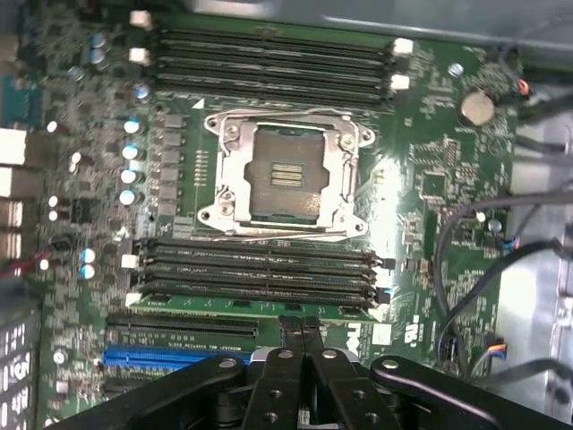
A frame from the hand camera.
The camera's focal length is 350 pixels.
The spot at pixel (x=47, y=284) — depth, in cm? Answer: Around 21.2 centimetres.
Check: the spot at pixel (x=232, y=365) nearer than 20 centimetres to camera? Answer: Yes.
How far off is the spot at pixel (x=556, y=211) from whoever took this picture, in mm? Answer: Around 231 millimetres.
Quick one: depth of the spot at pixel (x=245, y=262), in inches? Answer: Around 8.4 inches.
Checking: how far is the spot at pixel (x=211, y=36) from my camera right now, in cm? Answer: Around 20.6 centimetres.
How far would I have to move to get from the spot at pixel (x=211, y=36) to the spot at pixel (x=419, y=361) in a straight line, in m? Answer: Around 0.238 metres.
